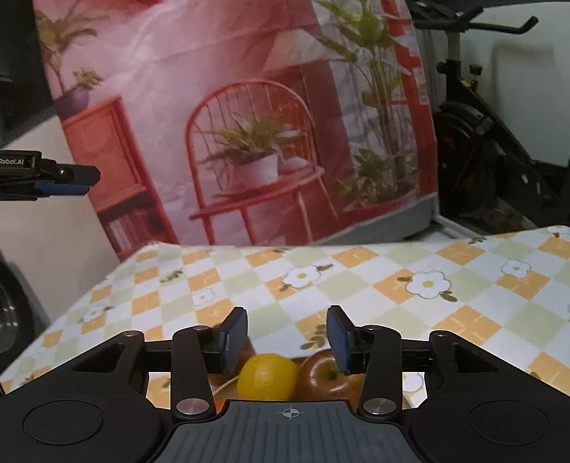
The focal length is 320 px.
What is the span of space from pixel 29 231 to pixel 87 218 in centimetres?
30.2

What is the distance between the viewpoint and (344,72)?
0.943 metres

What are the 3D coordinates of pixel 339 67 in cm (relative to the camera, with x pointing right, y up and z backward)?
(17.6, 53.7, -93.1)

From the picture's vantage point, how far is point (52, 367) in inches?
14.64

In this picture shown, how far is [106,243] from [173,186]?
510mm

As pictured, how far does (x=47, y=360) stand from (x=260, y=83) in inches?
34.65

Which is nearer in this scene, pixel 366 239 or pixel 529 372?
pixel 529 372

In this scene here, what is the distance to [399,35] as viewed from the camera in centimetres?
93.9

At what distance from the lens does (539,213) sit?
2.742 feet

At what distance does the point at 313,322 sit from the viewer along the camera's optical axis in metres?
0.356

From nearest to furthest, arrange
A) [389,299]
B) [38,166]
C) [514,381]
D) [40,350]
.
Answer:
[514,381] < [38,166] < [389,299] < [40,350]

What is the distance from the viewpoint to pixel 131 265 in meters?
0.657

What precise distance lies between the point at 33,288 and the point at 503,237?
1.641 meters

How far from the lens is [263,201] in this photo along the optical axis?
101.0cm

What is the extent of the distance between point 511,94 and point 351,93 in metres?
0.737

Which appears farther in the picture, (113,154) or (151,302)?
(113,154)

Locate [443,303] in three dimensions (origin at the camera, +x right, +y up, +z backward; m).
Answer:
(0.176, -0.079, -0.318)

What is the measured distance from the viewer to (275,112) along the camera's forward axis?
92.5 cm

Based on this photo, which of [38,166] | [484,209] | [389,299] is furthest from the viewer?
[484,209]

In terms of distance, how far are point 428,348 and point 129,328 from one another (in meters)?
0.467

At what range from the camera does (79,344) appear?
1.367 ft

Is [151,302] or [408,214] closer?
[151,302]

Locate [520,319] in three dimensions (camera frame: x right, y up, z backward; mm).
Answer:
(242, -89, -252)
